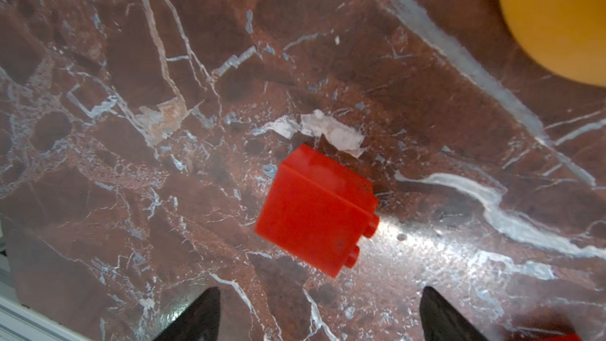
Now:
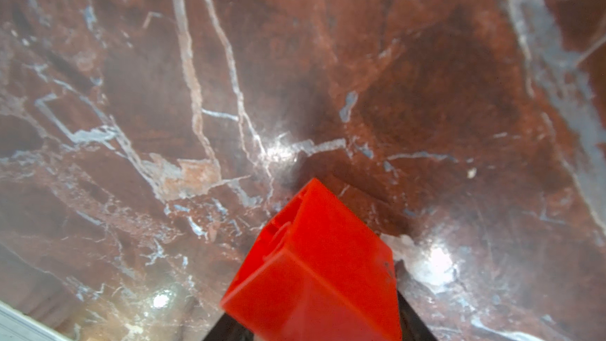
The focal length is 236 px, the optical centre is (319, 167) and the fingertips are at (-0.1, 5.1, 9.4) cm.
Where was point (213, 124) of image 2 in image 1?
[174, 67]
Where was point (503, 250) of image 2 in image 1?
[384, 95]
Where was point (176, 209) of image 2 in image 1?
[162, 150]
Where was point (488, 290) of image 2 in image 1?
[392, 138]
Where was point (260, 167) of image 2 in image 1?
[209, 90]
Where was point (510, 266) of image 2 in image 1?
[396, 108]
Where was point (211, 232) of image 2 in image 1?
[188, 164]
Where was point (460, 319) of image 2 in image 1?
[386, 178]
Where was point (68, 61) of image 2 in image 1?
[85, 56]
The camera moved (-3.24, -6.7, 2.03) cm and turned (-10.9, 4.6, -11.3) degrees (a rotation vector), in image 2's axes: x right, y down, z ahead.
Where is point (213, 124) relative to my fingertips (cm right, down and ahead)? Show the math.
Match in image 1: (174, 67)
Lens distortion: small
Without the rotation = (174, 67) rotated by (10.9, -4.6, 11.3) degrees = (158, -34)
Shift in y = -34 - 124 = -158 px
Pixels from centre = -34 - 167 = -201 px
Depth = (focal length * move down - pixels from centre * move ahead) / shift = (236 * (-6.7) - (-201) * 2.03) / (-158) = (-1581.2 - (-408.03)) / (-158) = -1173.17 / (-158) = 7.4 cm
Right of the camera = (x - centre x) * depth / focal length = (213 - 319) * 7.4 / 236 = -3.3 cm
Down from the camera = (y - centre y) * depth / focal length = (124 - 167) * 7.4 / 236 = -1.3 cm
Offset = (right, down, depth) - fingertips = (-3.3, -1.3, 7.4) - (-0.1, 5.1, 9.4) = (-3.2, -6.4, -2.0) cm
Is that point where the fingertips would close? no
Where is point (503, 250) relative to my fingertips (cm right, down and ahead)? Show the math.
Match in image 1: (384, 95)
Lens distortion: small
Without the rotation = (384, 95) rotated by (10.9, -4.6, 11.3) degrees = (386, 58)
Shift in y = 58 - 250 = -192 px
Pixels from centre = 58 - 167 = -109 px
Depth = (focal length * move down - pixels from centre * move ahead) / shift = (236 * (-6.7) - (-109) * 2.03) / (-192) = (-1581.2 - (-221.27)) / (-192) = -1359.93 / (-192) = 7.1 cm
Right of the camera: about 5.5 cm
Down from the camera: about 2.3 cm
Offset = (right, down, depth) - fingertips = (5.5, 2.3, 7.1) - (-0.1, 5.1, 9.4) = (5.6, -2.8, -2.3) cm
Is that point where the fingertips would close? no
